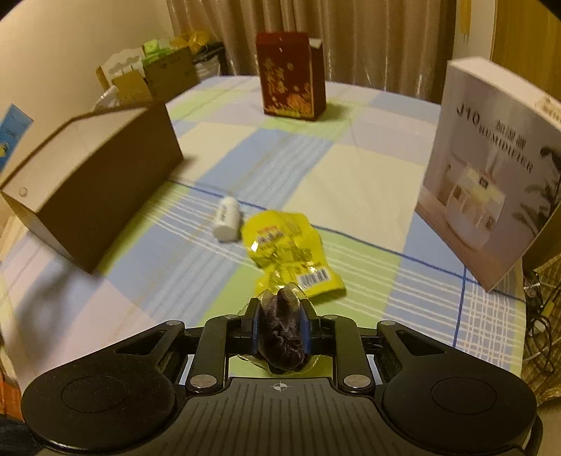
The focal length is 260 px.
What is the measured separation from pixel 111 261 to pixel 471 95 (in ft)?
1.33

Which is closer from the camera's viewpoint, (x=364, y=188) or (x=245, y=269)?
(x=245, y=269)

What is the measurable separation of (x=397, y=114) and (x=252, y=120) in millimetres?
278

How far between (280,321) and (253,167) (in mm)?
281

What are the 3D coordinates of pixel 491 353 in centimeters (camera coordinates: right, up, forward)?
(19.3, -10.0, 16.2)

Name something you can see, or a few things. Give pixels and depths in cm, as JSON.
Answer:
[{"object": "checked tablecloth", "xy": [350, 182], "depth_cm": 31.2}, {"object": "dark wrapped sweet", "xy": [280, 333], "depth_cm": 11.0}]

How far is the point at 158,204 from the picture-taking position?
1.088 feet

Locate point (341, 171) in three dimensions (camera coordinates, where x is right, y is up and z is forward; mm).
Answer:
(81, 94, 327)

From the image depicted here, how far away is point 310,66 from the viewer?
0.33 m

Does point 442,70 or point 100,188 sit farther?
point 442,70

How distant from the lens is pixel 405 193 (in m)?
0.29

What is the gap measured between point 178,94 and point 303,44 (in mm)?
1126

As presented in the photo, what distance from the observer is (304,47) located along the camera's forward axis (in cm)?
31.0

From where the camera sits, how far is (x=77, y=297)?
0.25 metres

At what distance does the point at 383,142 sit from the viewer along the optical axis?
36.2cm

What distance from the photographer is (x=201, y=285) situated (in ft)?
0.80

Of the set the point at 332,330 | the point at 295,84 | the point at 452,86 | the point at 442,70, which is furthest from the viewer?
the point at 442,70

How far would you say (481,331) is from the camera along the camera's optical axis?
0.18 meters
